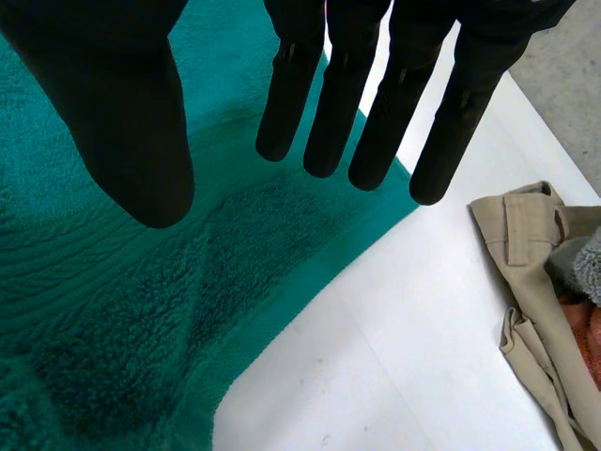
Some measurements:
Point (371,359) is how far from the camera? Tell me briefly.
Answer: 0.212 m.
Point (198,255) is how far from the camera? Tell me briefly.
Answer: 0.181 m.
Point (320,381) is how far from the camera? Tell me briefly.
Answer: 0.195 m.
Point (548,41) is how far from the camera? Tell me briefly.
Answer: 0.490 m.
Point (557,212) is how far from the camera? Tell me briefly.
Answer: 0.308 m.
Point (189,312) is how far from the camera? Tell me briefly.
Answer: 0.169 m.
